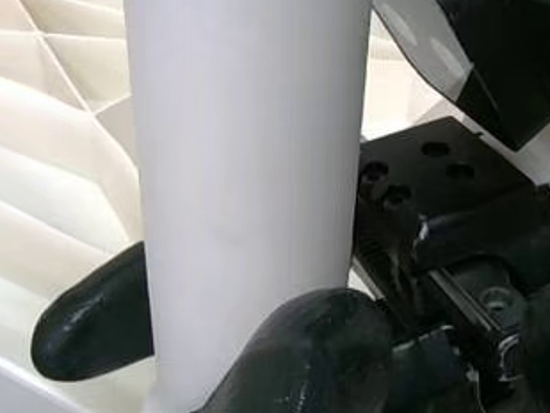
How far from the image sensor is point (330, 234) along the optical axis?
12.6 centimetres

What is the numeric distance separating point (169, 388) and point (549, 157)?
87 millimetres

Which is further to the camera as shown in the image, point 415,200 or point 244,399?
point 415,200

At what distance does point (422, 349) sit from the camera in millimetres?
125

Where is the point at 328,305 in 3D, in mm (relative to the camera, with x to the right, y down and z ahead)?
(7, 12, 89)

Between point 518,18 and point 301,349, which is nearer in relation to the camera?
point 301,349

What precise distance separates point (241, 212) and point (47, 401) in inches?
4.93

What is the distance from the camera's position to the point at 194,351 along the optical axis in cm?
13.5

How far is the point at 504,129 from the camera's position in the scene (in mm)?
123

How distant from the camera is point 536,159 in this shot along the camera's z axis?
0.464 feet

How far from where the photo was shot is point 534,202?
0.455 feet

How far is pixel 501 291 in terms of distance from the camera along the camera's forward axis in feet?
0.426

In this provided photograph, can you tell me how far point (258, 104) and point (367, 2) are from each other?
23 mm

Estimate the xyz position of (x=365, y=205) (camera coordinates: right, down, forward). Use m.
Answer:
(0.019, 0.000, 0.148)

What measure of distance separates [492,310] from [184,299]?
2.15 inches

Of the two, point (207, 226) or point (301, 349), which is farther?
point (207, 226)

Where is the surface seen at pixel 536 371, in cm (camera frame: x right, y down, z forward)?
(3.4, 2.2, 9.0)

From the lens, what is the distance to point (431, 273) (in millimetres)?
133

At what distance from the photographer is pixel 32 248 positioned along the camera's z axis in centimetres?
29.1

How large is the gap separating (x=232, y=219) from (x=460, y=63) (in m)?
0.045
